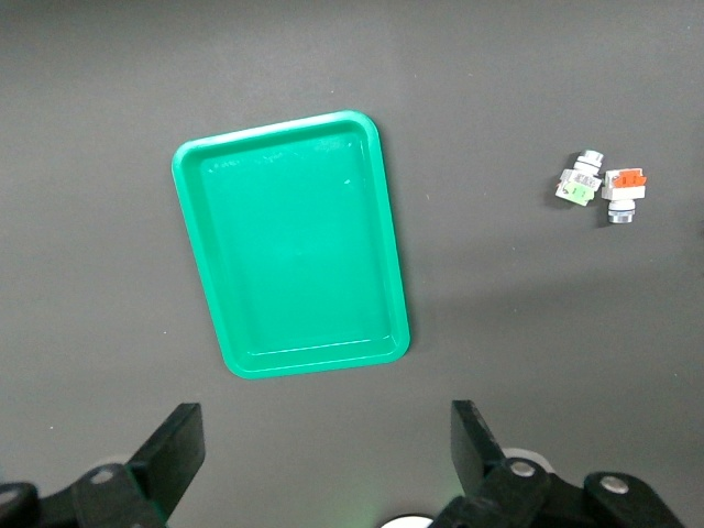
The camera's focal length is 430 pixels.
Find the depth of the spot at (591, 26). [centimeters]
48 cm
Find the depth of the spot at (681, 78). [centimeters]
49 cm
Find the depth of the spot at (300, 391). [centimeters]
64 cm
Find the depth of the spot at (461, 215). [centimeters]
55 cm
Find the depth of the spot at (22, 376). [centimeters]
67 cm
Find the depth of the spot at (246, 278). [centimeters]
60 cm
